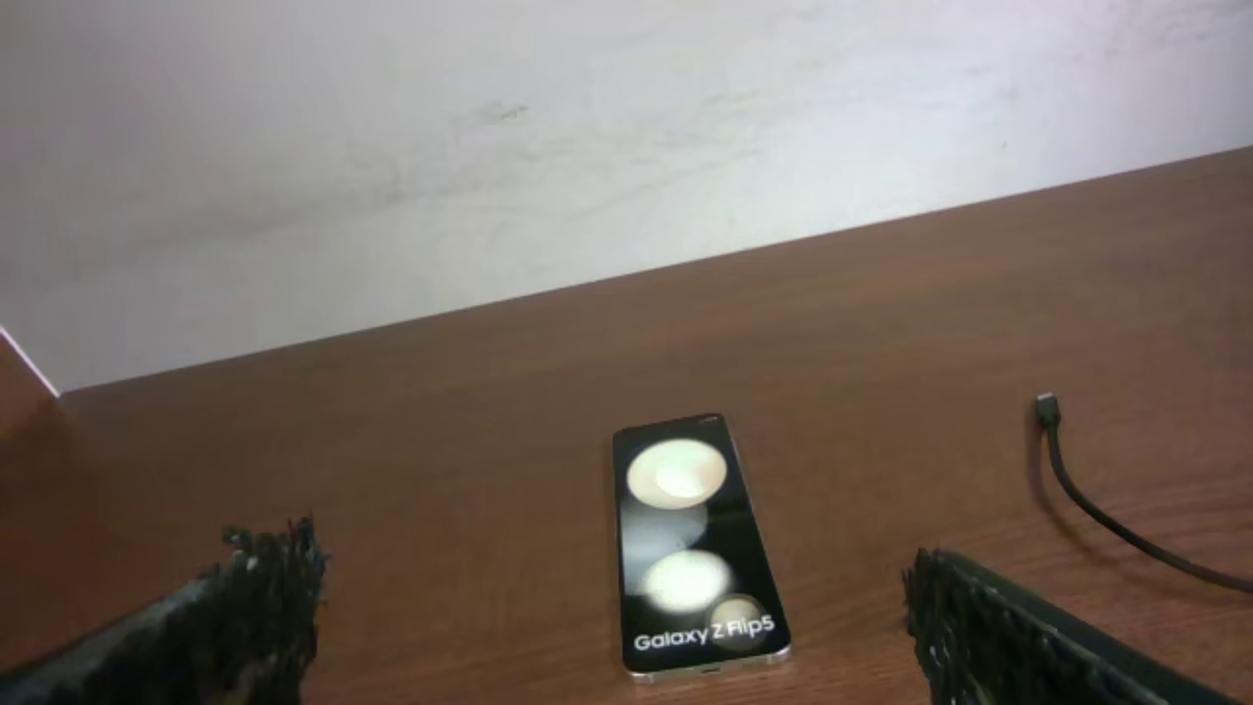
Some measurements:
Edge to edge, the black phone spans 7.1 centimetres.
The black phone is at a depth of 31.7 centimetres.
